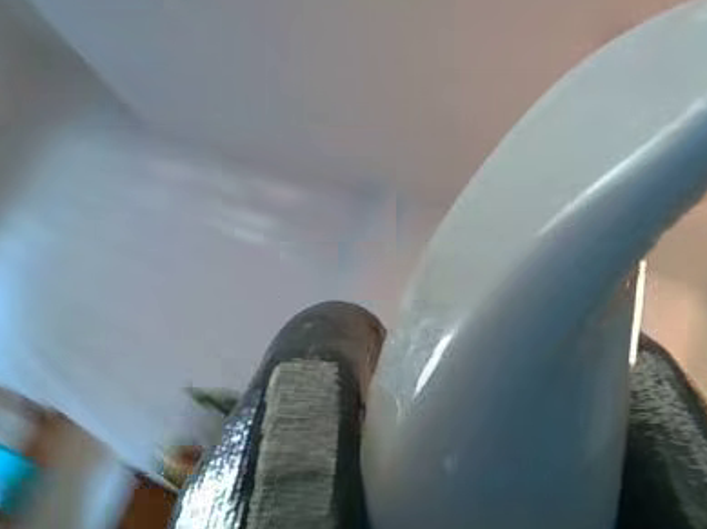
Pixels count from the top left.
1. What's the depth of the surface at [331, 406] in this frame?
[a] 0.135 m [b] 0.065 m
b
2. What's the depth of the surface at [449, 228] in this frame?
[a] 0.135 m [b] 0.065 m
b
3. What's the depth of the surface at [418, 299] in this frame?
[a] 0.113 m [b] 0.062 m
b
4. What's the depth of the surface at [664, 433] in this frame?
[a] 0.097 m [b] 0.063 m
b
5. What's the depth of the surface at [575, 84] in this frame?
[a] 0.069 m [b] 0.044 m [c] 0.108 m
a
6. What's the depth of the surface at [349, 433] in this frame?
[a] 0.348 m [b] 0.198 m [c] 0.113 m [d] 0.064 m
d
